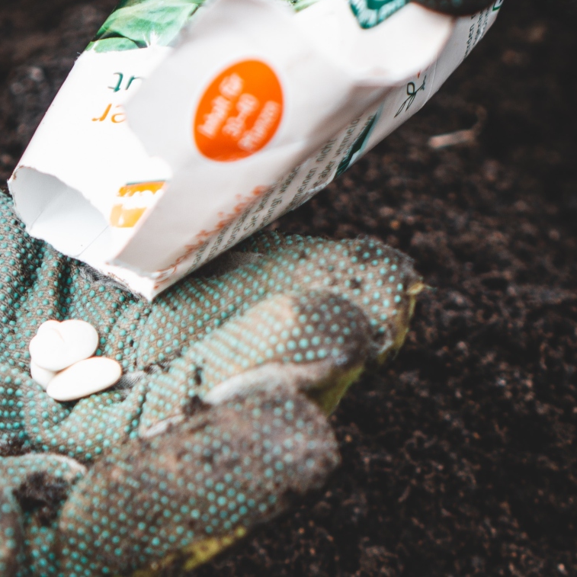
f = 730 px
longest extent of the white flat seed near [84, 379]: 1.8 cm
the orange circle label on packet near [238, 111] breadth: 2.1 cm
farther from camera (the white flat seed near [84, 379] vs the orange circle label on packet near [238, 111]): the white flat seed
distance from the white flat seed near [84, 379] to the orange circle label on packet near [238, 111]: 7.3 cm
